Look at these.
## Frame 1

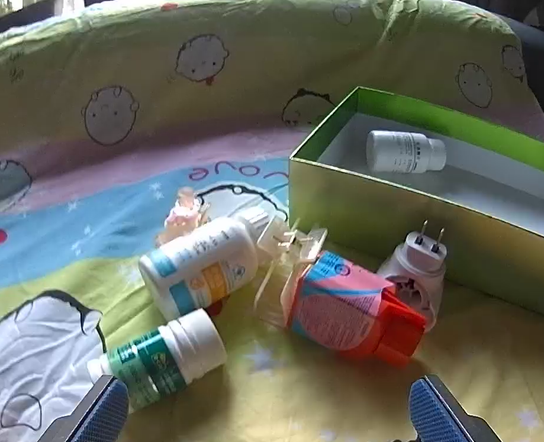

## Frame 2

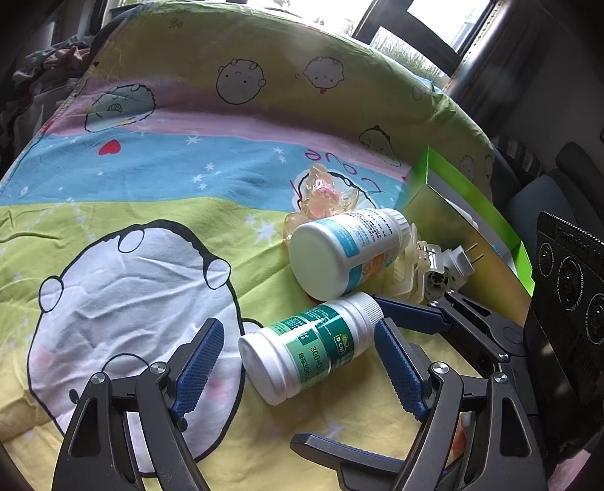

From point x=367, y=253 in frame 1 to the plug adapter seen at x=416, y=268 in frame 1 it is 7 cm.
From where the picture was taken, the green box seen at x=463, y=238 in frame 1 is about 24 cm away.
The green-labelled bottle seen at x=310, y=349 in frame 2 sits 10 cm from the camera.
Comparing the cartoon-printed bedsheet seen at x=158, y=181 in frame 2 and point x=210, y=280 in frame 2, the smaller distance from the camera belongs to point x=210, y=280 in frame 2.
